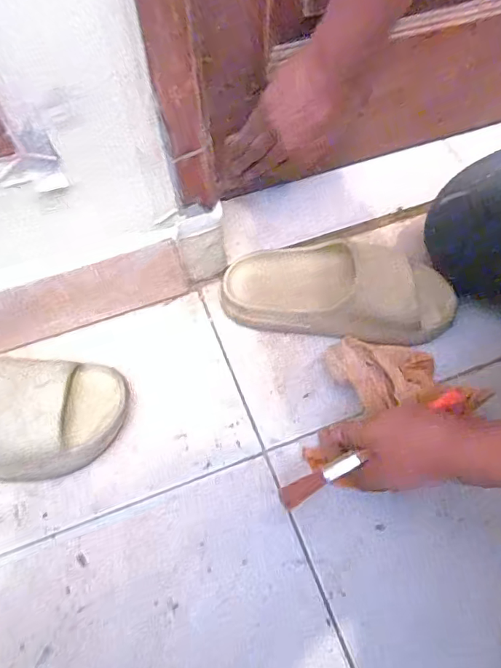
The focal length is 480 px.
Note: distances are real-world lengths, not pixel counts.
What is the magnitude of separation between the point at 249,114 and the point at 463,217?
250mm

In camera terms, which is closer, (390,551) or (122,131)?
(122,131)

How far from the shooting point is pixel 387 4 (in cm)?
48.5

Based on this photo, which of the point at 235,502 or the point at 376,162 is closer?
the point at 235,502

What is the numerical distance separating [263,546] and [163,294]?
29.6 cm

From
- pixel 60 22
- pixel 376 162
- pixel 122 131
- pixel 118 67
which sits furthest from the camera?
pixel 376 162

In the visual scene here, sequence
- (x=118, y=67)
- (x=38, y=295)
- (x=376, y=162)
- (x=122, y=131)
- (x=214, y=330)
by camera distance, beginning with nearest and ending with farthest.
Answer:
(x=118, y=67) → (x=122, y=131) → (x=38, y=295) → (x=214, y=330) → (x=376, y=162)

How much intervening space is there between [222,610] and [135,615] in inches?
2.98

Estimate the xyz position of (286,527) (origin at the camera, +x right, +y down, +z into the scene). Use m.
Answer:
(0.034, 0.184, 0.456)

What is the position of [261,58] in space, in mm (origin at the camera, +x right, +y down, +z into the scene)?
(11, -273, 474)

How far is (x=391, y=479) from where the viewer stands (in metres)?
0.398

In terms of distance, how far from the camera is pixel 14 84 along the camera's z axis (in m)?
0.320

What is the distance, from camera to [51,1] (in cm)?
29.0

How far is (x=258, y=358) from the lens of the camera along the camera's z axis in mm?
542

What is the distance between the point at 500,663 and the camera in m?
0.402

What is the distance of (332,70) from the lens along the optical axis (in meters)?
0.518

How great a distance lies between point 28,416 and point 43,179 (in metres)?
0.211

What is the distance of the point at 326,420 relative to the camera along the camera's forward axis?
1.643 feet

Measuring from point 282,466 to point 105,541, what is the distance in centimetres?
18.0

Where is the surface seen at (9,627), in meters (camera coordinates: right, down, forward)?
(-0.209, 0.255, 0.415)

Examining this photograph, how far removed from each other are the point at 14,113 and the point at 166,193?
0.474 feet

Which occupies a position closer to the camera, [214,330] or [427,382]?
[427,382]

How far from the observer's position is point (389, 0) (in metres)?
0.482
